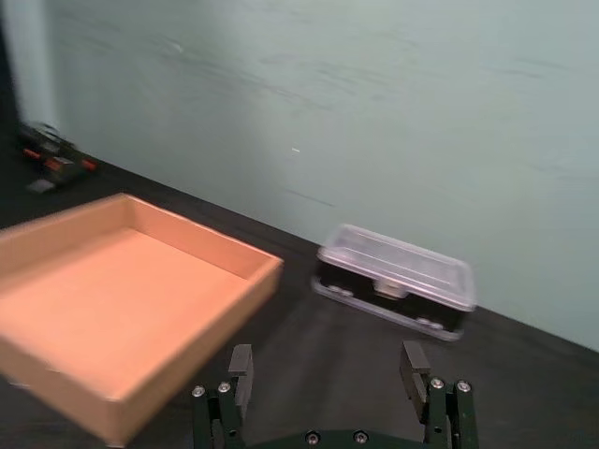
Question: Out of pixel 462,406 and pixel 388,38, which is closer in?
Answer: Pixel 462,406

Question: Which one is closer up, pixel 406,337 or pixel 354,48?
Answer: Pixel 406,337

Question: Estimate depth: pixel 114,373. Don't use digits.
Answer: Twenty-five centimetres

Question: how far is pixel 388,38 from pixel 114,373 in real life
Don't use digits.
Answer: Sixty-two centimetres

